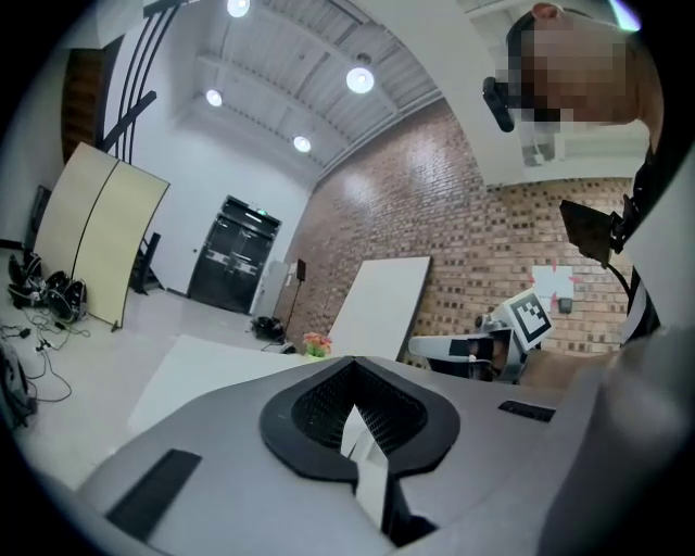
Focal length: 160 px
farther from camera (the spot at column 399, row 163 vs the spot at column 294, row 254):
The spot at column 294, row 254.
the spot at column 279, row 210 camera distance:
5.20 meters.
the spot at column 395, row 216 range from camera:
2.04 meters.
